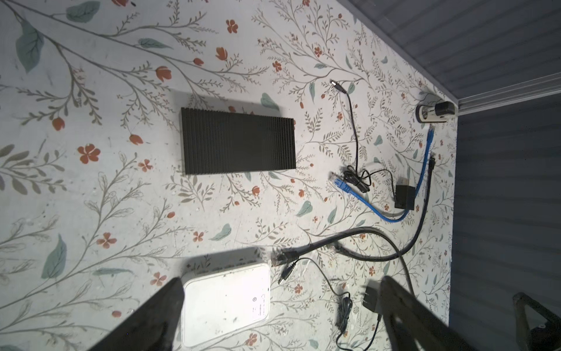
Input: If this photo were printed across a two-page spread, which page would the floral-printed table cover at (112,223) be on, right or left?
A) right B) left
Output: B
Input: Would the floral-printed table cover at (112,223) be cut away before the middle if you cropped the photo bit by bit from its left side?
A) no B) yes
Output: B
